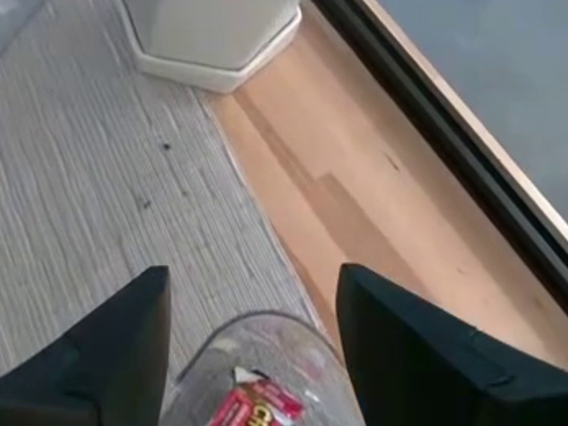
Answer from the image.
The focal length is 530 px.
does pixel column 524, row 243 sit closer to the lens than pixel column 195, row 371 does
Yes or no? -> no
please estimate depth for pixel column 324, row 346
I need it in metres. Answer in a sentence. -> The picture puts pixel column 324, row 346 at a depth of 0.315 meters.
Depth to pixel column 365, row 367, please. I need it in metres. Answer in a sentence. -> Looking through the camera, pixel column 365, row 367 is about 0.093 meters away.
Range to pixel column 79, row 38 (metres)? Answer in a sentence. -> Measured from the camera, pixel column 79, row 38 is 0.356 meters away.
If I'm looking through this camera, how far away is pixel column 113, row 94 (metres)? Answer in a sentence. -> The range from the camera to pixel column 113, row 94 is 0.346 meters.
Quick one: depth of pixel column 139, row 166 (metres)? Answer in a sentence. -> Relative to the camera, pixel column 139, row 166 sits at a depth of 0.332 meters.
